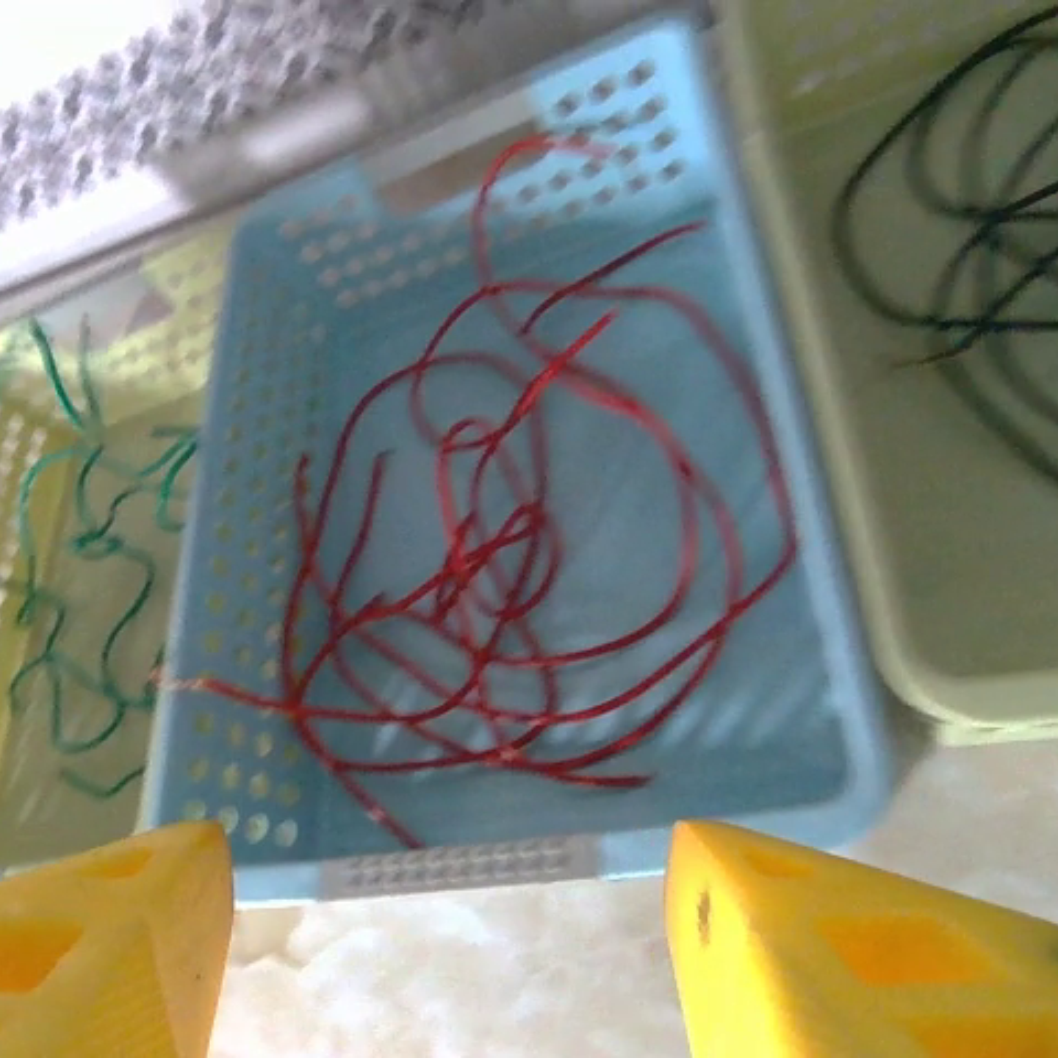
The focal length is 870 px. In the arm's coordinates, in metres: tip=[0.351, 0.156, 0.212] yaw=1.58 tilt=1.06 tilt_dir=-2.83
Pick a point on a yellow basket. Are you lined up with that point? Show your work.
Yellow basket: at (1008, 629)
Spot straight below the gripper: (784, 974)
Offset right in the image ≈ 0.082 m
Offset up in the image ≈ 0.087 m
Image right, in the arm's axes = (cos(yaw), sin(yaw)) = (cos(1.58), sin(1.58)) = (-0.009, 1.000)
Image up, in the arm's axes = (-sin(yaw), cos(yaw)) = (-1.000, -0.009)
Move = offset right × image right + offset up × image up = 0.082 × (-0.009, 1.000) + 0.087 × (-1.000, -0.009) = (-0.088, 0.081) m
New position = tip + move = (0.351, 0.156) + (-0.088, 0.081) = (0.263, 0.237) m
Length of the move = √((-0.088)² + 0.081²) = 0.120 m
Lined up (within 0.02 m)? 0.120 ≥ 0.02, so no
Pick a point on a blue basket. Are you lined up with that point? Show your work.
Blue basket: at (351, 263)
Spot straight below the gripper: (784, 974)
Offset right in the image ≈ -0.126 m
Offset up in the image ≈ 0.302 m
Image right, in the arm's axes = (cos(yaw), sin(yaw)) = (cos(1.58), sin(1.58)) = (-0.009, 1.000)
Image up, in the arm's axes = (-sin(yaw), cos(yaw)) = (-1.000, -0.009)
Move = offset right × image right + offset up × image up = -0.126 × (-0.009, 1.000) + 0.302 × (-1.000, -0.009) = (-0.301, -0.129) m
New position = tip + move = (0.351, 0.156) + (-0.301, -0.129) = (0.050, 0.027) m
Length of the move = √((-0.301)² + (-0.129)²) = 0.327 m
Lined up (within 0.02 m)? 0.327 ≥ 0.02, so no
